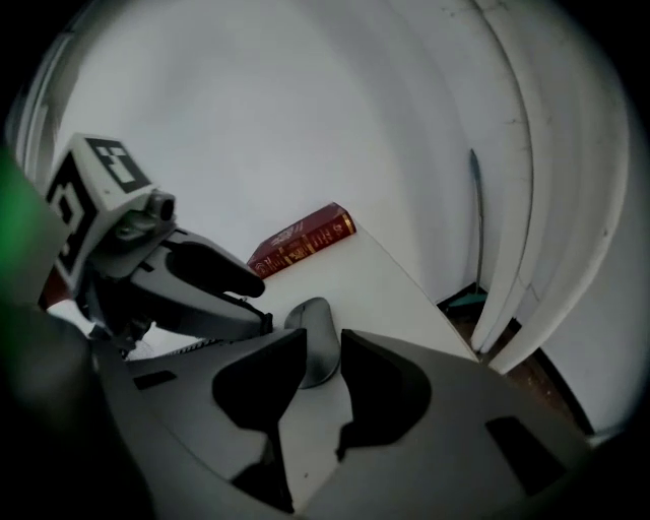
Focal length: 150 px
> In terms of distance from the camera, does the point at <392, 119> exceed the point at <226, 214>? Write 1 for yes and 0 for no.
0
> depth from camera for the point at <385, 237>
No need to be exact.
536 mm.
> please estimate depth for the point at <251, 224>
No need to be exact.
483 mm.
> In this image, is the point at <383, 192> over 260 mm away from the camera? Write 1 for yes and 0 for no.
1
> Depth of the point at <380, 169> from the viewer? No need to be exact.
431 mm.
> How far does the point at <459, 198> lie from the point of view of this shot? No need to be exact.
478 mm.
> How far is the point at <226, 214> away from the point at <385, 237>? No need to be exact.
563 mm.
